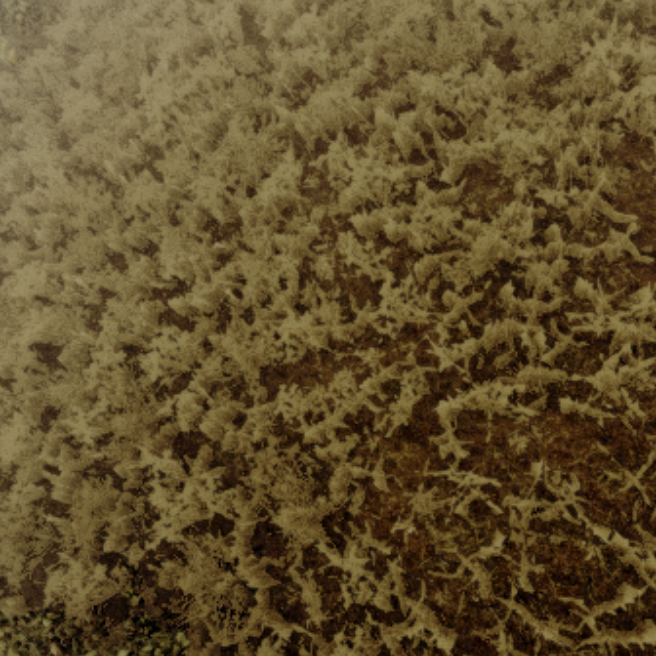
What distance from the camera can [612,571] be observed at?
15.9 feet

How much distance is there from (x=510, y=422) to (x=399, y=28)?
3876 mm

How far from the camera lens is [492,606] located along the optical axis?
502 cm

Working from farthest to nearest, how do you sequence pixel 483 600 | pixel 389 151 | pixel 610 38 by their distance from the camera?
pixel 389 151, pixel 610 38, pixel 483 600

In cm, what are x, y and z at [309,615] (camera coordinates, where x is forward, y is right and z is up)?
(541, -19, -241)

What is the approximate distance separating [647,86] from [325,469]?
414cm

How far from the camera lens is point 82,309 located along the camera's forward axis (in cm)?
718

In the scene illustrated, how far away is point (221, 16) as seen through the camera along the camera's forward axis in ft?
23.0

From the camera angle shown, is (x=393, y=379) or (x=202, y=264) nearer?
(x=393, y=379)

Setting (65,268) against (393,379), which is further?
(65,268)

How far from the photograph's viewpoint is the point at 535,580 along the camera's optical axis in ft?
16.3

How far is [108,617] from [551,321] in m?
4.67

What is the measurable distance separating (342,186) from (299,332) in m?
1.61

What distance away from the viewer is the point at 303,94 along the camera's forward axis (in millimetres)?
6921

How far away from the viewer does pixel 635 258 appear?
539 centimetres

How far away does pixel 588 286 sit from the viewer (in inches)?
206

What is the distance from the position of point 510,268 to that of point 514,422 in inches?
52.8

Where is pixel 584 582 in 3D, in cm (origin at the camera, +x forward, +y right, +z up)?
(489, 182, -182)

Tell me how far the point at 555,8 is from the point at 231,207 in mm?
3794

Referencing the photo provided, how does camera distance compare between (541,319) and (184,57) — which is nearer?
(541,319)

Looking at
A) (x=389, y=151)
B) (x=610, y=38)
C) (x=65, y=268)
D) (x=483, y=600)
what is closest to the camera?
(x=483, y=600)

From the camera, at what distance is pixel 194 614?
5.33 m

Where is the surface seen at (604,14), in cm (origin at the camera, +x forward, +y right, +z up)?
(607, 256, 296)
